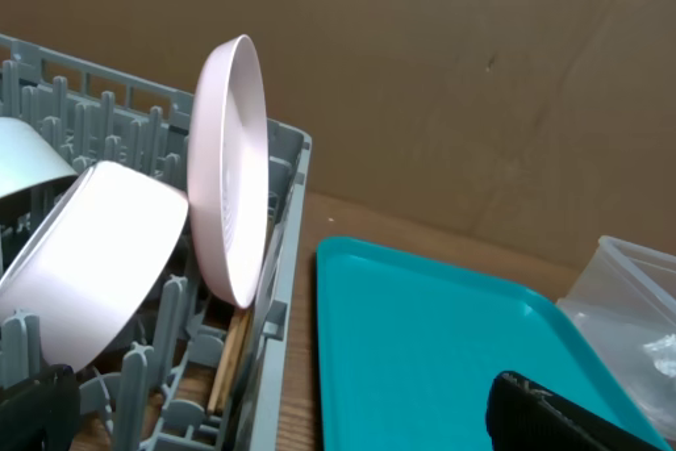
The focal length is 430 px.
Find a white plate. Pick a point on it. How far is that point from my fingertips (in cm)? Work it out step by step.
Where the fingertips would meet: at (281, 389), depth ≈ 9.5 cm
White plate: at (218, 242), depth ≈ 22.7 cm
Ahead = object depth - fingertip depth = 22.7 - 9.5 = 13.2 cm
Right of the fingertips ≈ -3.4 cm
Down from the fingertips ≈ -3.1 cm
Distance = sqrt(ahead^2 + right^2 + down^2) = sqrt(13.2^2 + (-3.4)^2 + (-3.1)^2) = 14.0 cm
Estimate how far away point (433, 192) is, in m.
0.62
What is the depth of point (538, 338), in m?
0.46
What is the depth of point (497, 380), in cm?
9.4
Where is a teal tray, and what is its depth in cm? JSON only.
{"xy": [429, 324], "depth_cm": 41.9}
